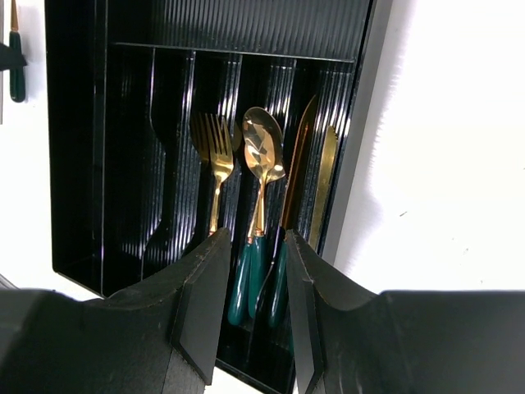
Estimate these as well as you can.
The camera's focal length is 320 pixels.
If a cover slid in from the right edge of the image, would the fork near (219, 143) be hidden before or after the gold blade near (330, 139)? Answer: after
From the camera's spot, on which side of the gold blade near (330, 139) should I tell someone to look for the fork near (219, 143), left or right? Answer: left
